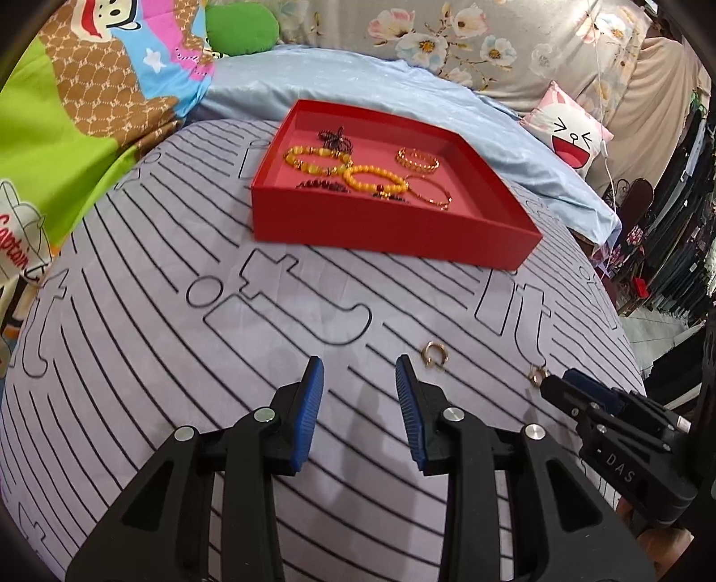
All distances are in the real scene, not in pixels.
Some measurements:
Distance of point column 133, row 397 relative to point column 448, row 73? Tell me briefly.
Approximately 142.4 cm.

Tell me the distance from the camera to point column 133, row 397. Tell me briefly.
About 10.6 cm.

depth from camera for point column 444, row 354
Tell me briefly.
Depth: 17.1 cm.

Distance from camera to point column 448, row 73: does it exceed 200 cm?
no

Tell me how far into the scene point column 325, row 259 sits, measured from the camera. Tell me briefly.
19.8 cm from the camera.

Depth of point column 277, row 213 from the viewer? Tell me briefly.
Roughly 17.4 cm from the viewpoint.

I'd like the distance from the camera to point column 366, row 92. Tell me briefly.
44.7 cm.

